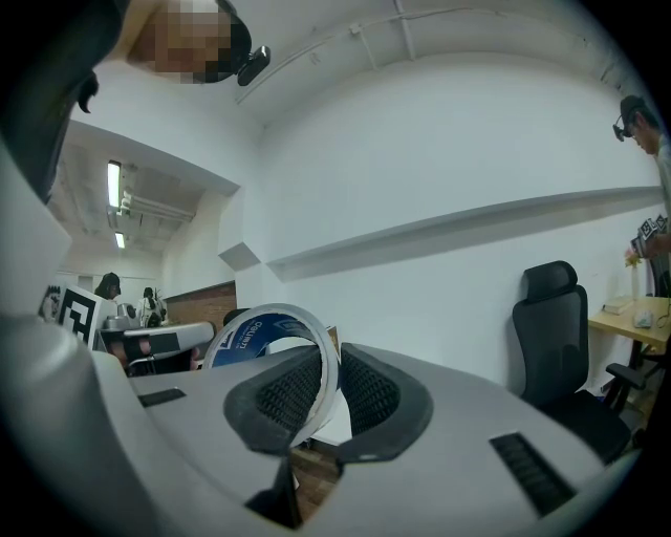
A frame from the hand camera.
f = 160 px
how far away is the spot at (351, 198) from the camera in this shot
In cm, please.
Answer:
The depth is 89.6 cm.
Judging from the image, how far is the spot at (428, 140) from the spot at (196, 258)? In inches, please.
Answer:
119.1 in or so.
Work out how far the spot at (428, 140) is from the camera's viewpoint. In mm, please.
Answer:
721 mm, roughly.
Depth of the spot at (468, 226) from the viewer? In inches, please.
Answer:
Looks like 26.9 in.
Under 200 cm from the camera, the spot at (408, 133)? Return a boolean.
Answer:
True
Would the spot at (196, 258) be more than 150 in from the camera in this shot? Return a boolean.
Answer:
False
